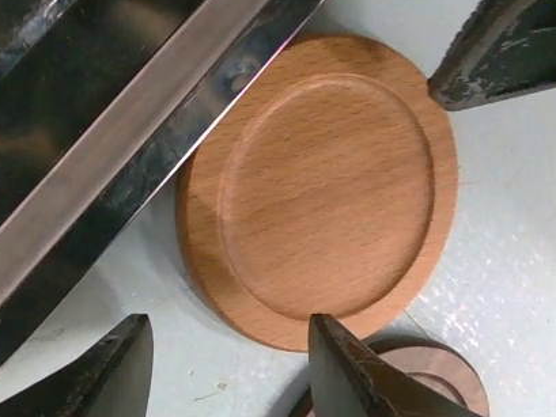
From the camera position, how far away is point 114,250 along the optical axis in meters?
0.147

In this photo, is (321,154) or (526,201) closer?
(321,154)

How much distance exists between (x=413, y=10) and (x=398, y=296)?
84 millimetres

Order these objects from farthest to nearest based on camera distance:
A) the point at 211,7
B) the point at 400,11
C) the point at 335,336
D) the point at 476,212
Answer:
the point at 476,212
the point at 400,11
the point at 211,7
the point at 335,336

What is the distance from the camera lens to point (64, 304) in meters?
0.143

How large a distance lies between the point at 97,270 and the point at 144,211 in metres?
0.020

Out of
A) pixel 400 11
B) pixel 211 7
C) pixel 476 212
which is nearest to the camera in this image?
pixel 211 7

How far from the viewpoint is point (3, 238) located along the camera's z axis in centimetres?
13.2

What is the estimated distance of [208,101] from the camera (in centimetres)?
14.1

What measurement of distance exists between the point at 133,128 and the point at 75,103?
15 mm

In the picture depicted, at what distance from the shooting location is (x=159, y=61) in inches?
5.61

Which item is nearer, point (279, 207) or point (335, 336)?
point (335, 336)

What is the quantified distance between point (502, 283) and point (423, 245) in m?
0.050

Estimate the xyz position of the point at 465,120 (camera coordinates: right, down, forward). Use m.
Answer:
(0.059, -0.028, 0.193)

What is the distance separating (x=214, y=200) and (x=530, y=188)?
121mm

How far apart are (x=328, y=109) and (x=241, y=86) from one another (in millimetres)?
29

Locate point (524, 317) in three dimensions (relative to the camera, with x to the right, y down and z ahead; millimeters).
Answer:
(92, 41, 223)

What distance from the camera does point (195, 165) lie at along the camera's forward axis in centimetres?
14.6

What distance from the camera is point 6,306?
0.127 m

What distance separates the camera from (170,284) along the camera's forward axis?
0.156 metres

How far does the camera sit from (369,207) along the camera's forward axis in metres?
0.173

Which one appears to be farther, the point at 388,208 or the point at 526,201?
the point at 526,201

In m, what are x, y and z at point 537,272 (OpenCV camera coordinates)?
(0.095, 0.024, 0.222)
